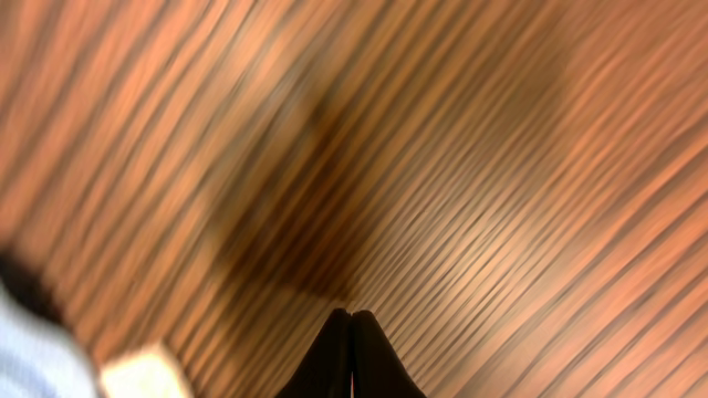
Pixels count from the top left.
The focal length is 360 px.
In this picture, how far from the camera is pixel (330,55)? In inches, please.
3.4 inches
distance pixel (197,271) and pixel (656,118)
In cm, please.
13.2 centimetres
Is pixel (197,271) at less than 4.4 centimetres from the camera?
No
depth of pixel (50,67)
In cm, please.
8.5 centimetres
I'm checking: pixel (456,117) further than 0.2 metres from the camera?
No
